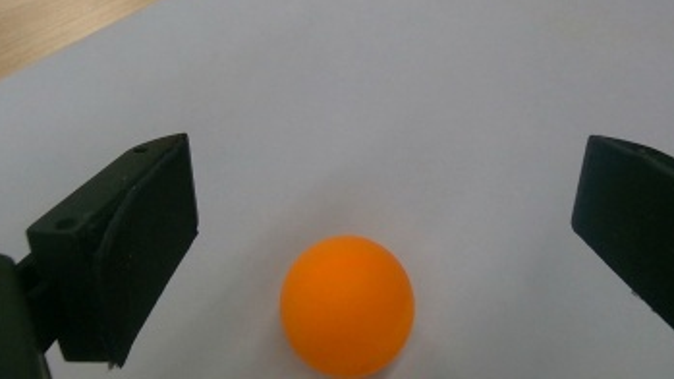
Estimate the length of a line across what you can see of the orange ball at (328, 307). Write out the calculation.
Real size: about 3.9 cm
Edge pixels: (280, 307), (414, 307)
Apparent size = 414 - 280 = 134 px
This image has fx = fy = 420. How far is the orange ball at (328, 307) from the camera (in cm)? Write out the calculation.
Distance = focal length * real size / apparent size = 420 * 3.9 / 134 = 12.2 cm
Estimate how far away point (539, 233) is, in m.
0.166
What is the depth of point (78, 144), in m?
0.169
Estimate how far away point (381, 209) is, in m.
0.165
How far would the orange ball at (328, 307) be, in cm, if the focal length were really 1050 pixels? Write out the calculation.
Distance = focal length * real size / apparent size = 1050 * 3.9 / 134 = 30.6 cm
